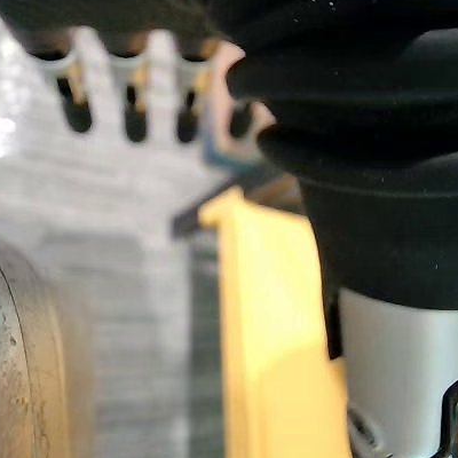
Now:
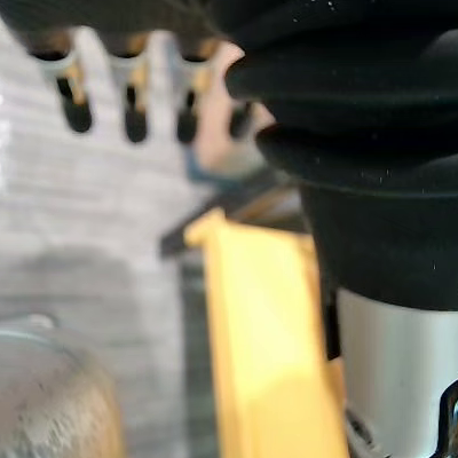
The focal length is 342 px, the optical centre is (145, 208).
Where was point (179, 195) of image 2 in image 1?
[193, 176]
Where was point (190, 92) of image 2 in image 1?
on the gripper
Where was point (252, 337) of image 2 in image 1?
[264, 317]
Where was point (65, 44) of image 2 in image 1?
on the gripper
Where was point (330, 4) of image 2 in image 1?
on the gripper
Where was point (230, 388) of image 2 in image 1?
[239, 367]
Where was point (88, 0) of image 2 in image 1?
on the gripper
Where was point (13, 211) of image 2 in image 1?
[27, 178]
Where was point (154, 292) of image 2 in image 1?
[163, 271]
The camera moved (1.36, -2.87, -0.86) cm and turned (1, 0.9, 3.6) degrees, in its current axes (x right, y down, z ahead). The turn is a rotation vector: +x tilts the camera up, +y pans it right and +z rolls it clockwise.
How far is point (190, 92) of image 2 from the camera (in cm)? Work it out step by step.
Same point in image 1: it moves with the camera, so can't triangulate
Depth ≈ 14.7 cm
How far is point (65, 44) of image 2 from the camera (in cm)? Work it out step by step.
Same point in image 1: it moves with the camera, so can't triangulate
Depth ≈ 11.4 cm
